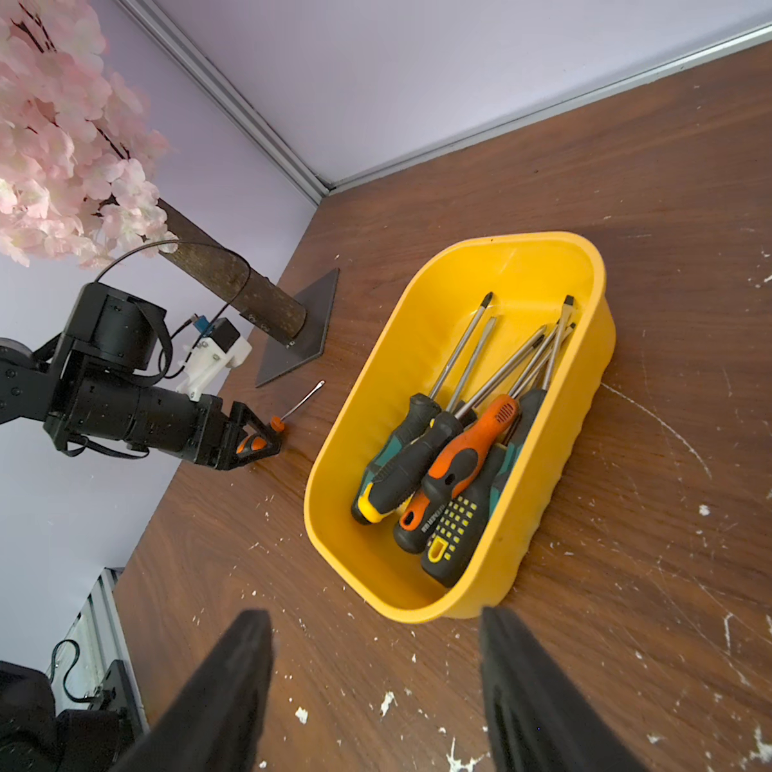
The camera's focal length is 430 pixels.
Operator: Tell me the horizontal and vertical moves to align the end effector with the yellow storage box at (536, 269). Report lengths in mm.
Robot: 129 to the right; 19 up
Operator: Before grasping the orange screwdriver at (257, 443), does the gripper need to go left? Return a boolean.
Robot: True
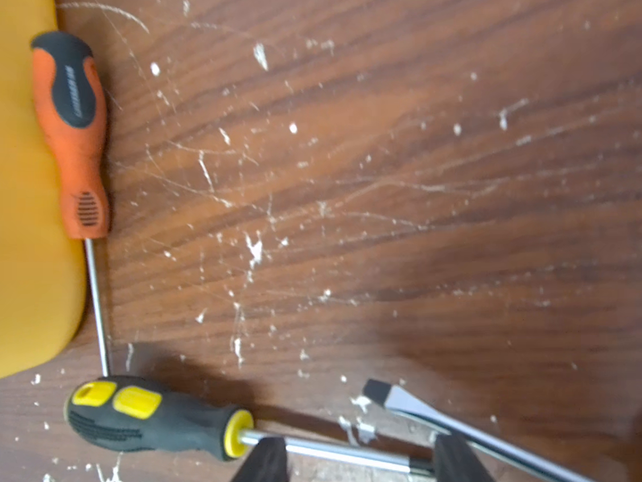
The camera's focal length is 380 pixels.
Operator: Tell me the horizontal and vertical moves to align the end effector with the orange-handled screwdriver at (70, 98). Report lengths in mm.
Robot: 118 to the left; 66 up
